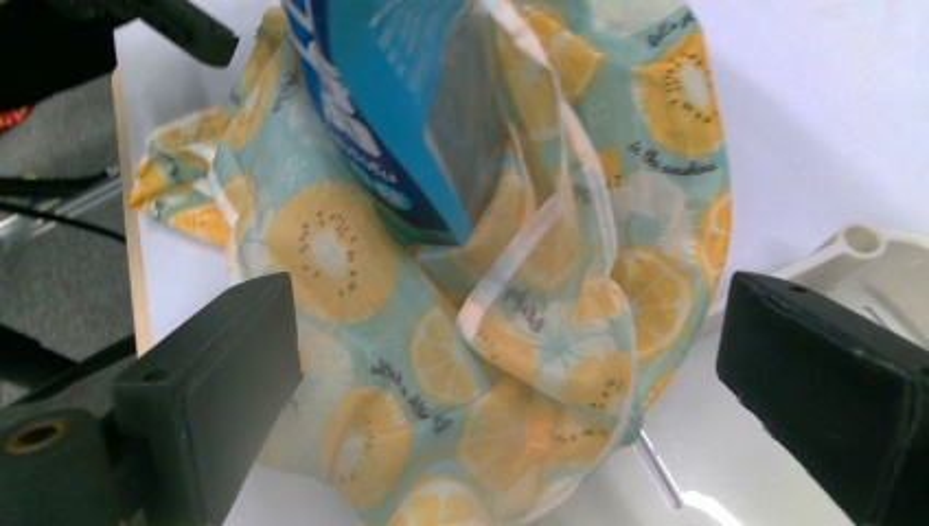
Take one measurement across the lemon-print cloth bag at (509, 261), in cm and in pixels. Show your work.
Real size ≈ 18.2 cm
Endpoints: (228, 261), (724, 261)
Size in pixels = 724 - 228 = 496 px
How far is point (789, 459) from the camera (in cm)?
19.4
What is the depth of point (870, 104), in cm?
25.3
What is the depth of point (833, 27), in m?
0.276
